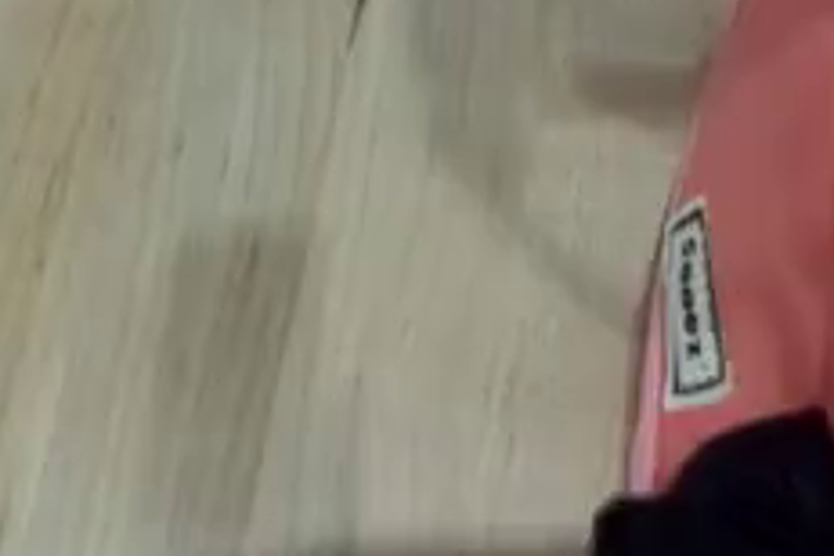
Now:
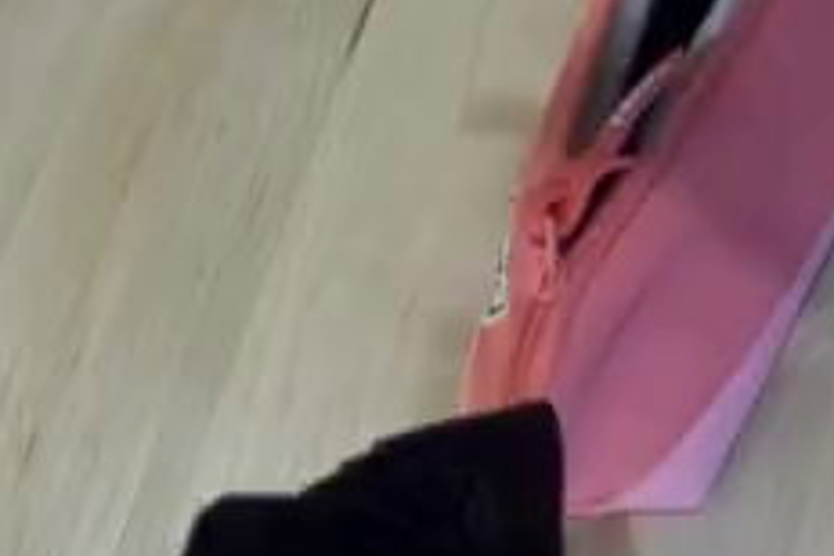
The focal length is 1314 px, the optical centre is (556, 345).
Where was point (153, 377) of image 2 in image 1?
[129, 541]
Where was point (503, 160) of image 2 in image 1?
[609, 161]
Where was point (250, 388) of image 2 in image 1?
[287, 539]
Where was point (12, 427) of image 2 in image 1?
out of view
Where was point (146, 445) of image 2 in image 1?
out of view
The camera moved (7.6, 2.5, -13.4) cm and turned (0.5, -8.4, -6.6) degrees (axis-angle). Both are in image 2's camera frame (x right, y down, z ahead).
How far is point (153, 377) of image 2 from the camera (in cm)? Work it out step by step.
Match in image 1: (129, 541)
Lens distortion: small
Corrected for the turn = (129, 541) rotated by (-0.5, 8.4, 6.6) degrees = (314, 508)
Disparity in x = 314 - 153 = 161 px
Pixels from centre = 314 - 556 = -242 px
Depth = (focal length × move right - pixels from centre × move ahead) / disparity = (1314 × 7.6 - (-242) × (-13.4)) / 161 = (9986.4 - 3242.8) / 161 = 6743.6 / 161 = 41.9 cm
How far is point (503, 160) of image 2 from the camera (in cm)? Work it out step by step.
Match in image 1: (609, 161)
Lens distortion: small
Corrected for the turn = (609, 161) rotated by (-0.5, 8.4, 6.6) degrees = (825, 188)
Disparity in x = 825 - 503 = 322 px
Pixels from centre = 825 - 556 = 269 px
Depth = (focal length × move right - pixels from centre × move ahead) / disparity = (1314 × 7.6 - 269 × (-13.4)) / 322 = (9986.4 - (-3604.6)) / 322 = 13591 / 322 = 42.2 cm
